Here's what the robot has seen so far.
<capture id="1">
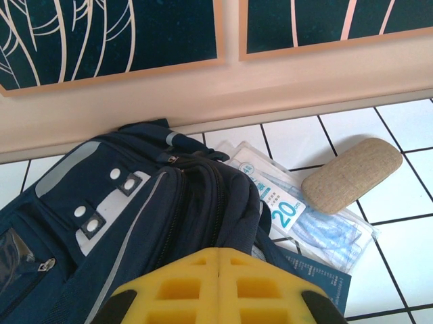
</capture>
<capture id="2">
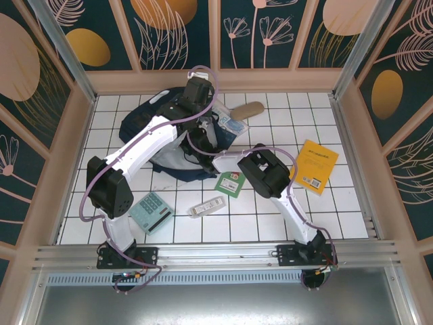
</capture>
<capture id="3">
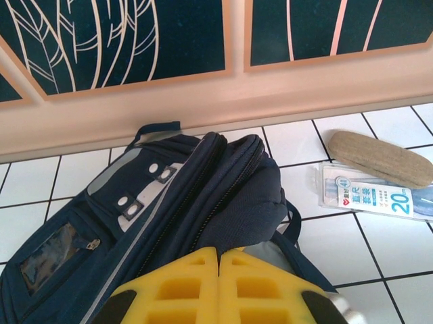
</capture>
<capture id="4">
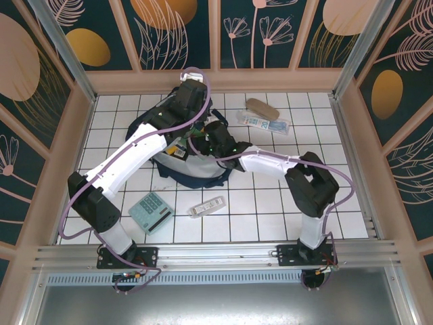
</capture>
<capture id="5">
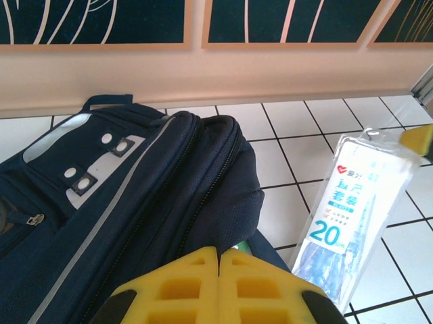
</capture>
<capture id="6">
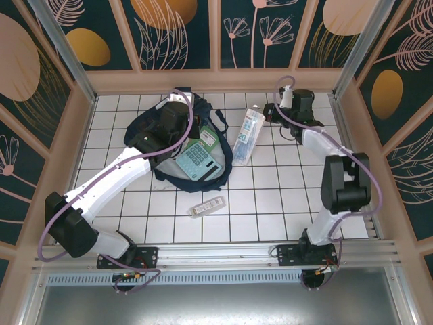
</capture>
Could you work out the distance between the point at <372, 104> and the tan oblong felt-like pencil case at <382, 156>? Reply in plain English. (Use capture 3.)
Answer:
Approximately 168 mm.
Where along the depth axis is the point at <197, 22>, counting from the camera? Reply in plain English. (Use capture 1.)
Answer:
The depth is 337 mm.
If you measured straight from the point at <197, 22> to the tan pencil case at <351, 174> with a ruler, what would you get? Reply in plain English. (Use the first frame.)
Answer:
Somewhere around 281 mm.
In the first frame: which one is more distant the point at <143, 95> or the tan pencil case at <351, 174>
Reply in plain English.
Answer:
The point at <143, 95> is further away.
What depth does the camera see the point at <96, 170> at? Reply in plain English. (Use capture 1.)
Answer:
Estimated at 367 mm.
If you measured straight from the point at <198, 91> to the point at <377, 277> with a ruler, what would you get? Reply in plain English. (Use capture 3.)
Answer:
About 401 mm, straight-line.
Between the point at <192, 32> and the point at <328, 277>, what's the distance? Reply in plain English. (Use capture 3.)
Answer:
Straight line: 402 mm.
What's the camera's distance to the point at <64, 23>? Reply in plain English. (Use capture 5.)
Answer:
The camera is 393 mm from the point at <64, 23>.
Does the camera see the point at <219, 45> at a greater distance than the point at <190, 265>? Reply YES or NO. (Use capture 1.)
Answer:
YES
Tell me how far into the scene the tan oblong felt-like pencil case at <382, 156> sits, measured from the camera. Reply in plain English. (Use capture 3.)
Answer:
It's 422 mm away.
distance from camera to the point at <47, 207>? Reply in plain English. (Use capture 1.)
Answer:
Depth: 343 mm.
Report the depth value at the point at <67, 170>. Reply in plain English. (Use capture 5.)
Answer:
Its depth is about 338 mm.
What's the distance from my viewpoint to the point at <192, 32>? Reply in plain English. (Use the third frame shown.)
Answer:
Close to 395 mm.
